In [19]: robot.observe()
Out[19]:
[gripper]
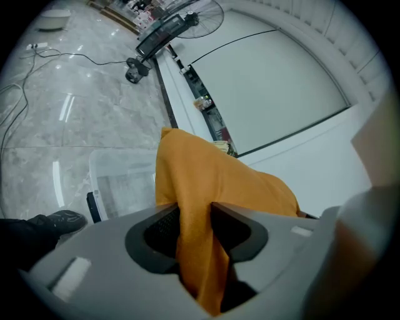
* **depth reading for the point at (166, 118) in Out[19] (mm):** 1157
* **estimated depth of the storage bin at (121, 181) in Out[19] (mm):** 479
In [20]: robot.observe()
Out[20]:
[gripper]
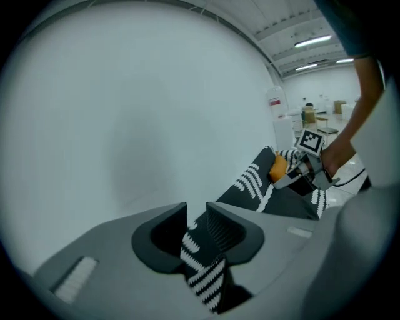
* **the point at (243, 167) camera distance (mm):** 723
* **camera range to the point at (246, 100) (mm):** 783
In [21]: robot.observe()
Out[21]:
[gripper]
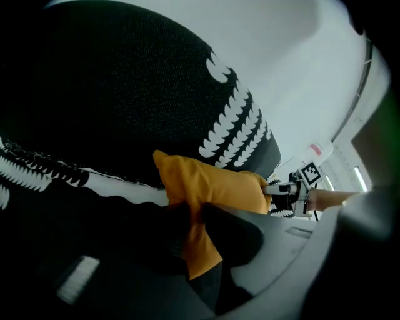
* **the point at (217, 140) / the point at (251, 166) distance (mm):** 225
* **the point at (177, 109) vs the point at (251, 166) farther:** point at (251, 166)
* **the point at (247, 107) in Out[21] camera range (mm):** 179
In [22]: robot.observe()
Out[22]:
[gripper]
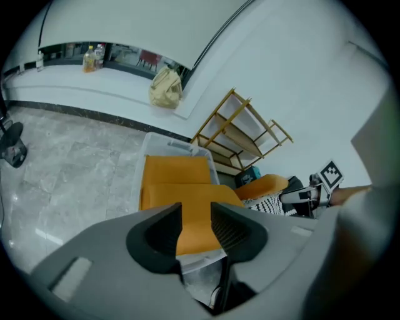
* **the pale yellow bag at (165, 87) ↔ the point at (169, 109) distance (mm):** 223
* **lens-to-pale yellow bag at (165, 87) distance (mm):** 438
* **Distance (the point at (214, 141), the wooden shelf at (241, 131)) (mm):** 303
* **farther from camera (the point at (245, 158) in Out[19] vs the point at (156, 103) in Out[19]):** point at (156, 103) in Out[19]
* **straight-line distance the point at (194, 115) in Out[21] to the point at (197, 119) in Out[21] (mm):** 8
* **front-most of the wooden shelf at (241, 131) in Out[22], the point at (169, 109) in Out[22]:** point at (169, 109) in Out[22]
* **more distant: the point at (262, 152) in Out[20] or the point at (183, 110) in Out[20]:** point at (262, 152) in Out[20]
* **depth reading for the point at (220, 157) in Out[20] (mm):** 577
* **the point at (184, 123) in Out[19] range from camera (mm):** 1096
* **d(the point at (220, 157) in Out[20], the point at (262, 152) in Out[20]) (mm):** 629
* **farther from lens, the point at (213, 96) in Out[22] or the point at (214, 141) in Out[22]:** point at (214, 141) in Out[22]
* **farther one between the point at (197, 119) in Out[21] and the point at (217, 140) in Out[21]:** point at (217, 140) in Out[21]
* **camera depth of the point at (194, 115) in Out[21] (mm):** 150
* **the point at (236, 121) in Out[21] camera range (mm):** 189
